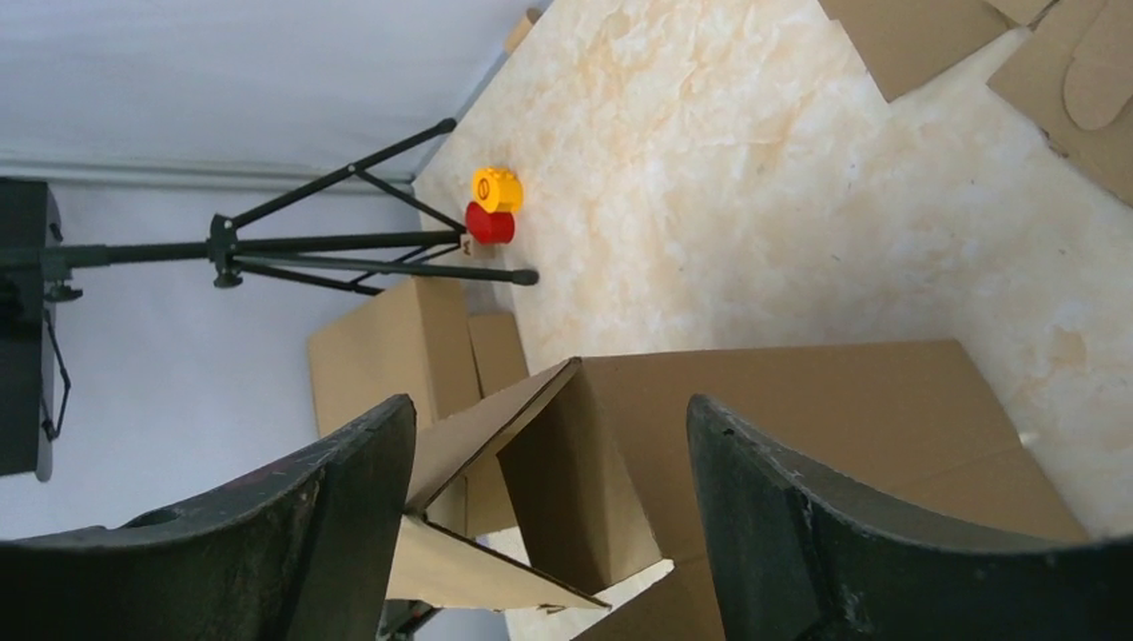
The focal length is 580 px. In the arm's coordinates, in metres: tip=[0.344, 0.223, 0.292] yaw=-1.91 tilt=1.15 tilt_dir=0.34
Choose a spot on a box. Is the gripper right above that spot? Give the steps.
Box: pixel (886, 407)
Going straight down, the gripper lands at: (973, 341)
Error right in the picture ≈ 0.007 m (as if seen from straight overhead; perspective puts the point's pixel left of the landing spot)
Error up in the picture ≈ -0.021 m
Picture right, in the arm's axes = (cos(yaw), sin(yaw)) = (cos(-1.91), sin(-1.91)) = (-0.333, -0.943)
Picture up, in the arm's axes = (-sin(yaw), cos(yaw)) = (0.943, -0.333)
Move = error right · picture right + error up · picture up = 0.007 · (-0.333, -0.943) + (-0.021) · (0.943, -0.333) = (-0.022, 0.000) m
Target = tip + move = (0.344, 0.223) + (-0.022, 0.000) = (0.322, 0.223) m
Length of the move = √((-0.022)² + 0.000²) = 0.022 m
Lined up (within 0.02 m)? 0.022 ≥ 0.02, so no
